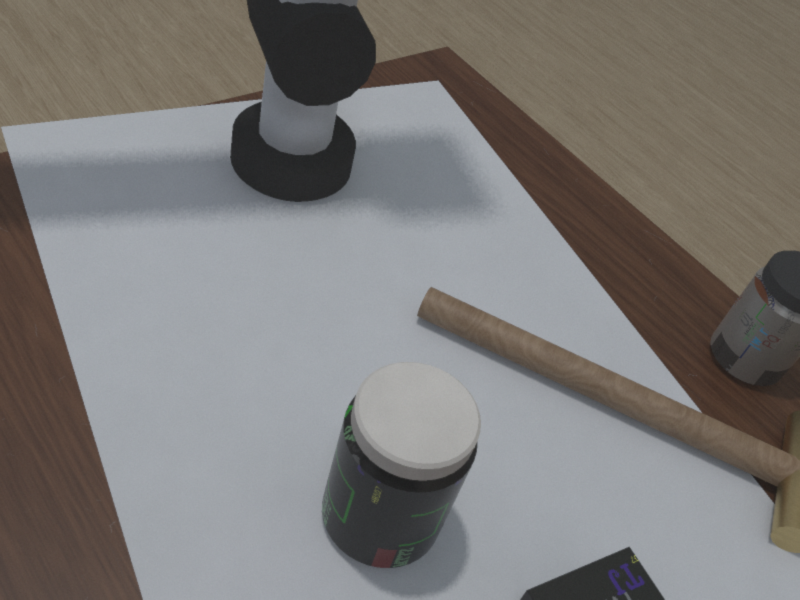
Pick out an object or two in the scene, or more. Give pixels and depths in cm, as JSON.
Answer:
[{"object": "jar", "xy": [399, 463], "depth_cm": 44.2}]

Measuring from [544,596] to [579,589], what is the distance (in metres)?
0.023

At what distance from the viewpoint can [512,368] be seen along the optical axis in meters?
0.650

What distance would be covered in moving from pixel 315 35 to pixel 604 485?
37.3 cm

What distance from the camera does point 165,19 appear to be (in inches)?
88.46

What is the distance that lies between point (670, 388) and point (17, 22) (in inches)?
77.75

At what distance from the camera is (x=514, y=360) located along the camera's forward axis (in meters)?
0.644

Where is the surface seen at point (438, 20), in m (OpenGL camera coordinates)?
(0.112, 0.810, -2.529)

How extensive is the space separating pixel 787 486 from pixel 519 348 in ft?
0.673

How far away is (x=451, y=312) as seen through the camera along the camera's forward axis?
0.645 metres

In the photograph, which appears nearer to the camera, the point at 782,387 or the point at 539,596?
the point at 539,596

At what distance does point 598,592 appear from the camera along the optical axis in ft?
1.667

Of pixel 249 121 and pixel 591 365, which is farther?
pixel 249 121

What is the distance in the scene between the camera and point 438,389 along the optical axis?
47.7cm

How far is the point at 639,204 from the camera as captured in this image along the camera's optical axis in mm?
2117

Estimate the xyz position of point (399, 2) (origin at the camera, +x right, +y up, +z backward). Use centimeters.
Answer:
(-0.1, 87.1, -255.5)

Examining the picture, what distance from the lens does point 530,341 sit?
0.637m
